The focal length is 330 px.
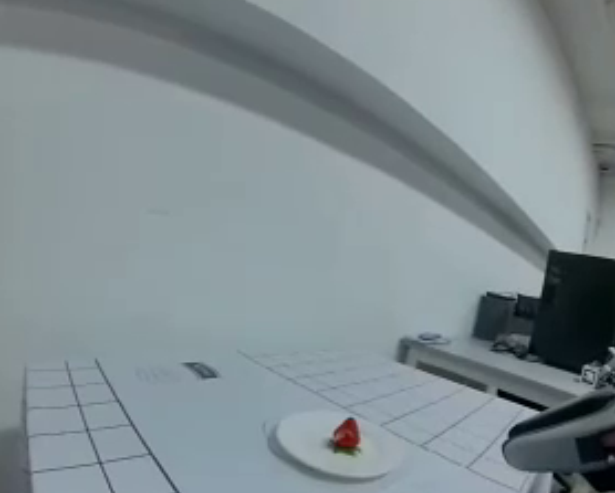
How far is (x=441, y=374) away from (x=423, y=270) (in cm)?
42.1

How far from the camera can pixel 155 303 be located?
0.670 metres

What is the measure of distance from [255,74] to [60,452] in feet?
2.737

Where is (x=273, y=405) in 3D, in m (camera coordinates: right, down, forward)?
(-0.051, 0.226, 0.439)

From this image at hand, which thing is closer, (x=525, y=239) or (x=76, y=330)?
(x=76, y=330)

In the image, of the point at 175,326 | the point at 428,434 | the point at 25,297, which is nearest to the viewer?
the point at 428,434

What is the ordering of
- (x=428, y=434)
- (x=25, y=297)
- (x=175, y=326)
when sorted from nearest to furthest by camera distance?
(x=428, y=434) < (x=25, y=297) < (x=175, y=326)

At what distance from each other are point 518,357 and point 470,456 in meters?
1.107

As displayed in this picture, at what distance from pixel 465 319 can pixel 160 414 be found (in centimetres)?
158.3

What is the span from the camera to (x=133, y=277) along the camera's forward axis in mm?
642

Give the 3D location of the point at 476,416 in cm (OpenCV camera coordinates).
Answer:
(29.8, 28.0, 48.5)

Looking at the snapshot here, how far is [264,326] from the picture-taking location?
0.840 meters

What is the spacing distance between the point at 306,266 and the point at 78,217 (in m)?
0.560

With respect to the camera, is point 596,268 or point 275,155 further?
point 596,268

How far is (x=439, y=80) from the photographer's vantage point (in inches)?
41.06

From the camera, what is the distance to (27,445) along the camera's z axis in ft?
0.760

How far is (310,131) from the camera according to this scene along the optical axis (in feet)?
2.985

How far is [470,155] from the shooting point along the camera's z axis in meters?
1.190

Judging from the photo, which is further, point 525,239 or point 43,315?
point 525,239

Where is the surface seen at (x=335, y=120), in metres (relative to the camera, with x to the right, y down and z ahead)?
(0.076, -0.357, 0.960)

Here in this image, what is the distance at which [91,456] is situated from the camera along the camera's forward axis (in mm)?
241

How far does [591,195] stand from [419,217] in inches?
138.44

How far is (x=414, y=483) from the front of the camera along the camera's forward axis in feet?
0.913
